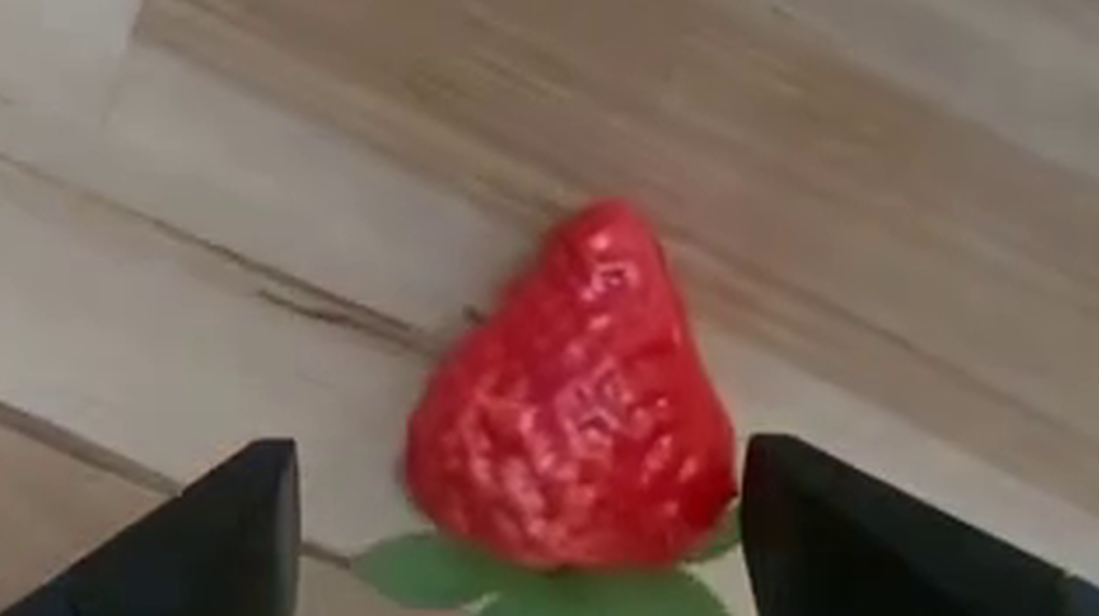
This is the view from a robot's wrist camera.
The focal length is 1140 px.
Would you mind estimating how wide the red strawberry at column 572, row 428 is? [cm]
roughly 3 cm
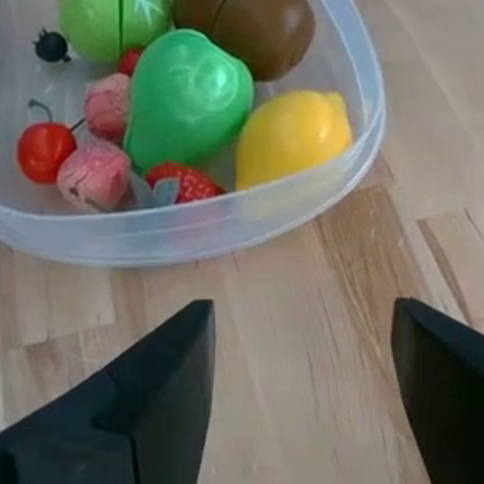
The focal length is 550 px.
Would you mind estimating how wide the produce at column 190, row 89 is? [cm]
roughly 5 cm
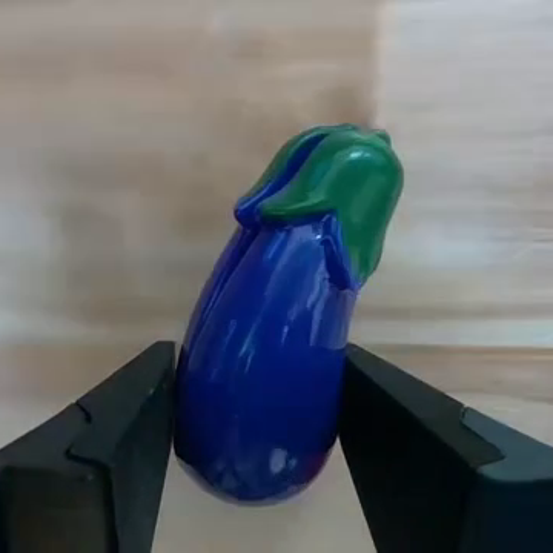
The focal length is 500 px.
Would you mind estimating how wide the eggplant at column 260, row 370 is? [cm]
roughly 3 cm
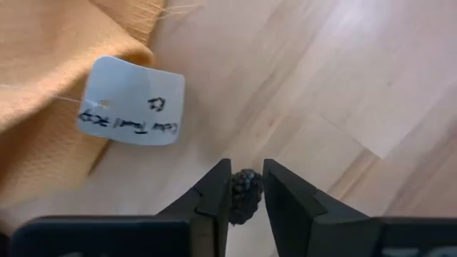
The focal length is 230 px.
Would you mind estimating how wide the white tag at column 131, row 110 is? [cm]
roughly 4 cm
